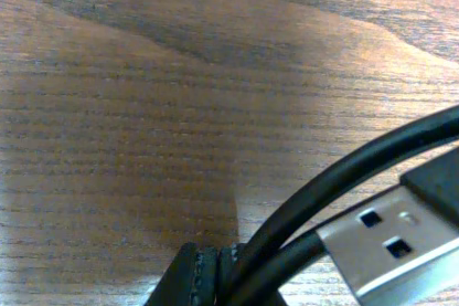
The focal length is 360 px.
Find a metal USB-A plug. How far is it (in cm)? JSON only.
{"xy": [404, 253], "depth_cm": 5.8}
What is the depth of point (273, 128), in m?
0.099
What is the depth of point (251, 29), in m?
0.095
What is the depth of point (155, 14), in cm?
9.1
